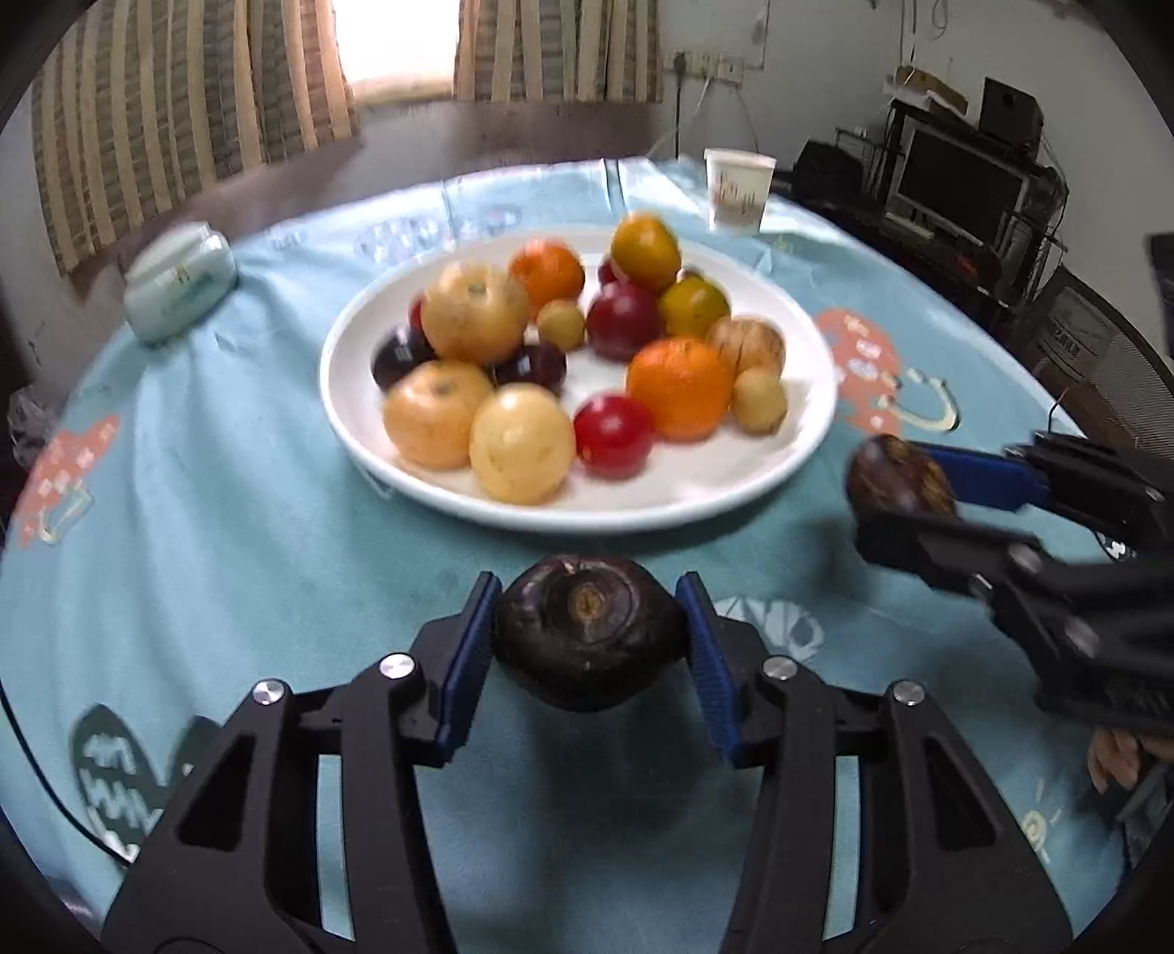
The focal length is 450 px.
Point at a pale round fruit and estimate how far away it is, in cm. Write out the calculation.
Position in the image: (523, 439)
Edge pixels: (471, 437), (575, 451)
Size in the image = sqrt((575 - 471)**2 + (451 - 437)**2) = 105 px
True size ~ 3.6 cm
Depth = focal length * true size / size in the image = 450 * 3.6 / 105 = 15.4 cm
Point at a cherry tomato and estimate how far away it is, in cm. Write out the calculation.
Position in the image: (613, 428)
Edge pixels: (613, 394), (613, 478)
Size in the image = 478 - 394 = 84 px
True size ~ 3.1 cm
Depth = focal length * true size / size in the image = 450 * 3.1 / 84 = 16.6 cm
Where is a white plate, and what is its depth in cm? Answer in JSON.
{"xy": [687, 481], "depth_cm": 17.8}
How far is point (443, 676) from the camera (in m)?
0.077
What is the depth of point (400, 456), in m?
0.166
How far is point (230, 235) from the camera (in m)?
0.706
